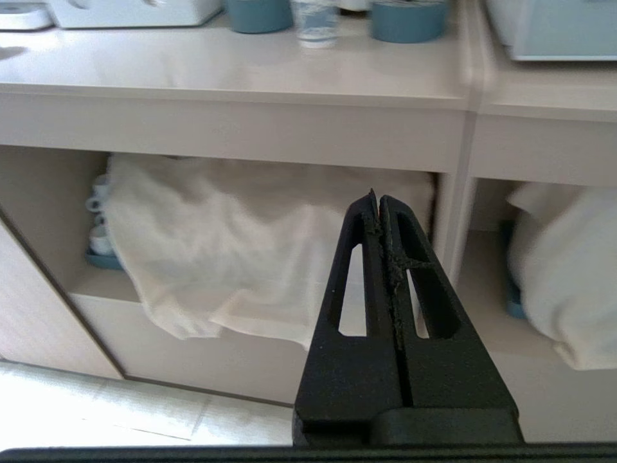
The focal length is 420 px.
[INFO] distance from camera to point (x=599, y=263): 0.657 m
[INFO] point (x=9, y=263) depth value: 0.920 m
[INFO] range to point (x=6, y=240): 0.864 m
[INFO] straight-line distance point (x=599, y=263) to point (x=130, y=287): 0.933 m
